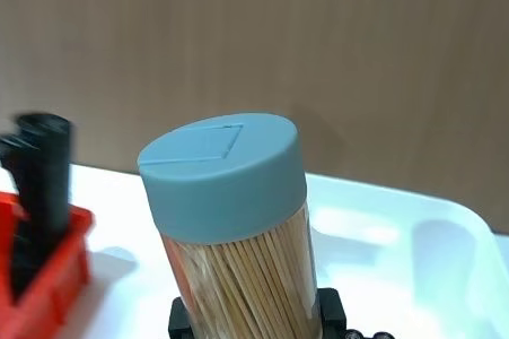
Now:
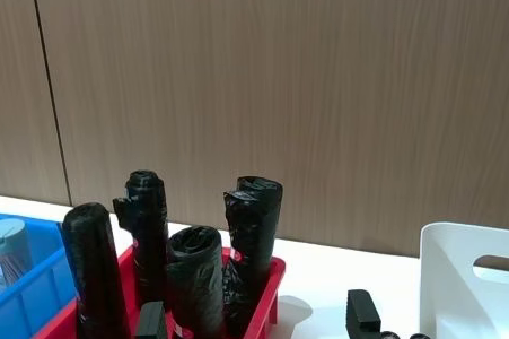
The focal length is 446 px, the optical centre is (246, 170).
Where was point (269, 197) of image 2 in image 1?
[52, 144]
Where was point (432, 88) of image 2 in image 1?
[289, 6]
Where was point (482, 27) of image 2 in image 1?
out of view
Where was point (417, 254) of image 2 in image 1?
hidden
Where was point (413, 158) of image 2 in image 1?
[267, 89]
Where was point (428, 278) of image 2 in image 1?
hidden
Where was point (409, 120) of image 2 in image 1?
[262, 43]
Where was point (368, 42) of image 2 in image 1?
out of view
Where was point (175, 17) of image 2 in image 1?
out of view
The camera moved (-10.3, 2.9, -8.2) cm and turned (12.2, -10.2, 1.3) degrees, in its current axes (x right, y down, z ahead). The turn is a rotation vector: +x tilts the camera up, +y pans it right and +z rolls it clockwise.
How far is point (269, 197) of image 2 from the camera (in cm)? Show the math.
Same point in image 1: (52, 144)
Lens distortion: small
Without the rotation = (52, 144) rotated by (-12.2, 10.2, -1.3) degrees = (140, 242)
Parallax in x = 140 - 269 = -129 px
Pixels from centre = 140 - 246 = -106 px
Depth = (focal length · move right - pixels from centre · move ahead) / parallax = (446 · (-10.3) - (-106) · (-8.2)) / (-129) = (-4593.8 - 869.2) / (-129) = -5463 / (-129) = 42.3 cm
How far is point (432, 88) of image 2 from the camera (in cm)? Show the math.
Same point in image 1: (289, 6)
Lens distortion: small
Without the rotation = (289, 6) rotated by (-12.2, 10.2, -1.3) degrees = (364, 102)
Parallax in x = 364 - 432 = -68 px
Pixels from centre = 364 - 246 = 118 px
Depth = (focal length · move right - pixels from centre · move ahead) / parallax = (446 · (-10.3) - 118 · (-8.2)) / (-68) = (-4593.8 - (-967.6)) / (-68) = -3626.2 / (-68) = 53.3 cm
